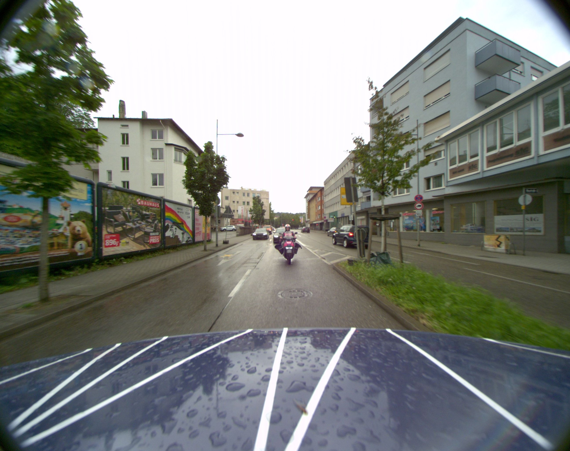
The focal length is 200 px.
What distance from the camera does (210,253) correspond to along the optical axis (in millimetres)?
12716

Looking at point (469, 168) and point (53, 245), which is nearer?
point (53, 245)

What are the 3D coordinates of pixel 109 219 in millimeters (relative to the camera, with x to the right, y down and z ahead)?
(-6751, -300, 7646)

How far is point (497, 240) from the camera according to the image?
464 inches

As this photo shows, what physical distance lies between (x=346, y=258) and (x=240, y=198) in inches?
2716

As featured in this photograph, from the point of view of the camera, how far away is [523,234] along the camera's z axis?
492 inches

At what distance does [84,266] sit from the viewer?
661cm

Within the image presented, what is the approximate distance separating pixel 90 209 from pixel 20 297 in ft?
10.4

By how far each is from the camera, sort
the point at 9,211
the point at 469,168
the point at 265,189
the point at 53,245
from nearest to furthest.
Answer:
the point at 9,211
the point at 53,245
the point at 469,168
the point at 265,189

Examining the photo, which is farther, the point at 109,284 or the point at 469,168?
the point at 469,168

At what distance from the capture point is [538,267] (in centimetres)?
859

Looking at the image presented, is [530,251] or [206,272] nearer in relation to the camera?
[206,272]

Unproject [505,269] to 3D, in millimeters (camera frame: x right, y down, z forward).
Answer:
(9142, 1722, 8347)

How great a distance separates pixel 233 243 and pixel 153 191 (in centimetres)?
2078

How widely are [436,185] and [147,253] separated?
24137 mm

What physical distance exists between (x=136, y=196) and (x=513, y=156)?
20803 millimetres

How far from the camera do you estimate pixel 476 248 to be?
1471 cm

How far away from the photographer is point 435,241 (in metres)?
19.3

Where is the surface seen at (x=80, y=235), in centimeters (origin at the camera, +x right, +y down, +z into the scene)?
(-673, 24, 656)

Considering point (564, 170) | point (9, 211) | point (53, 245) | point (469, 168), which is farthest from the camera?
point (469, 168)

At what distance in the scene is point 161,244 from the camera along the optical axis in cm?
1089

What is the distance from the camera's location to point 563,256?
1114cm

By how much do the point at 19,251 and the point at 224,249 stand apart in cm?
1017
